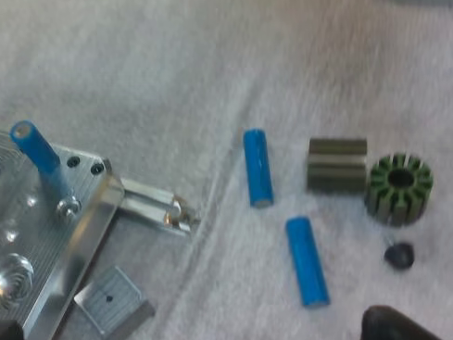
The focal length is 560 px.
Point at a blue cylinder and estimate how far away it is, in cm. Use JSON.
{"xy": [301, 241], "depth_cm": 40.1}
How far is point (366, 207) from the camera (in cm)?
41.6
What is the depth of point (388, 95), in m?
0.460
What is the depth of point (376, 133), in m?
0.445
